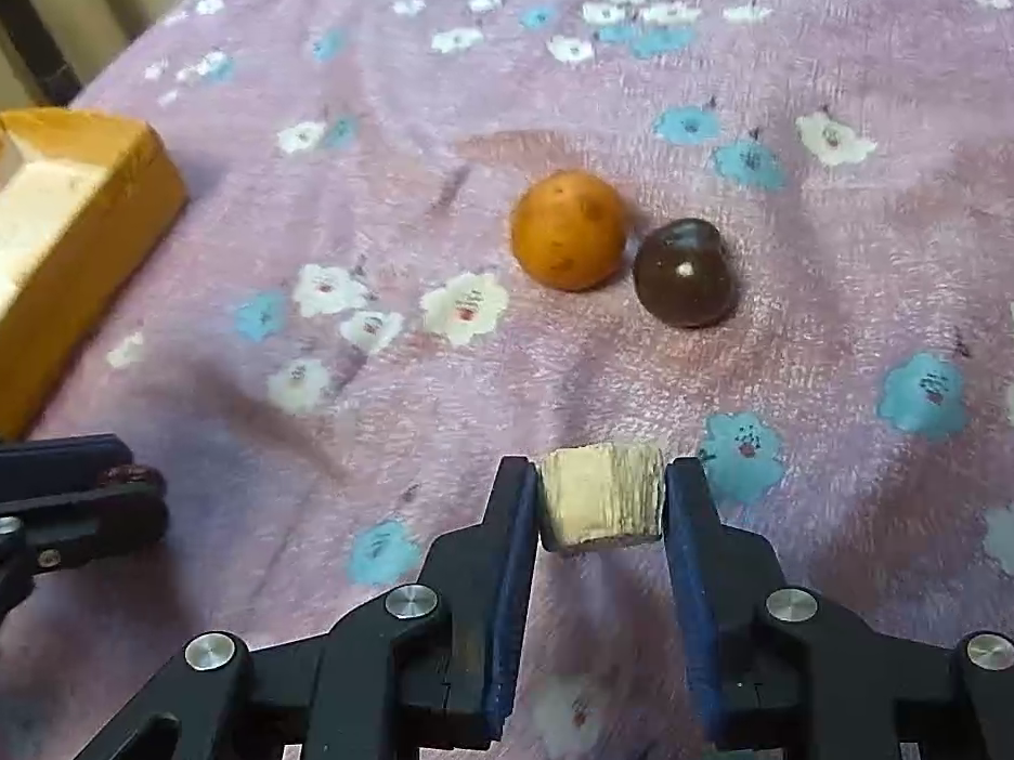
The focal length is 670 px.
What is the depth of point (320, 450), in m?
0.17
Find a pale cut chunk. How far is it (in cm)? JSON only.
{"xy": [600, 495], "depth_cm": 11.1}
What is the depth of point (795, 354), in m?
0.16
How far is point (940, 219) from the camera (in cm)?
17.6
